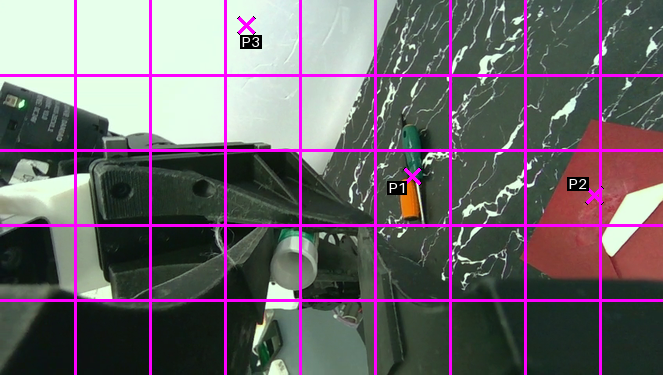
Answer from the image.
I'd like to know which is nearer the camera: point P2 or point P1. Point P2
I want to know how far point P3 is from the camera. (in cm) 58 centimeters
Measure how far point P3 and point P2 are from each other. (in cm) 56 centimeters
